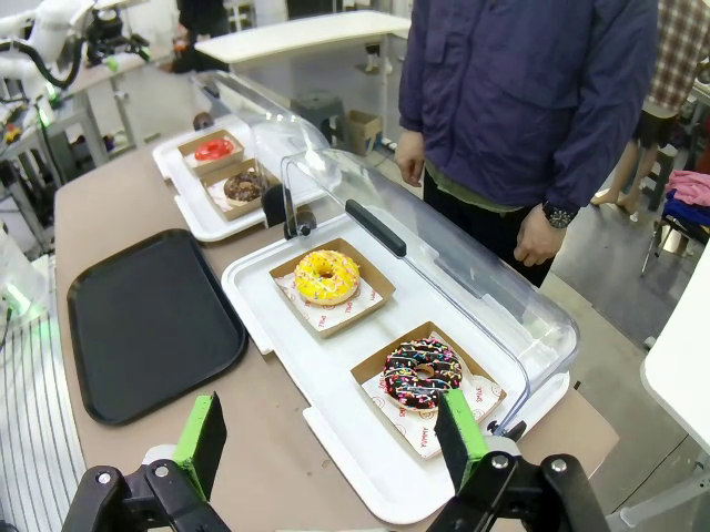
From where this photo was taken, how far away is the spot at 179,153? (Unit: millimetres) Number only.
923
Which one is more distant from the lens: the spot at 527,439 or the spot at 384,210?
spot at 384,210
How far from the spot at 300,397 is the spot at 179,153? (Unit: millimetres) Number only.
728
What distance is the spot at 292,510 from the camera at? (Unit: millimetres) Number only.
400
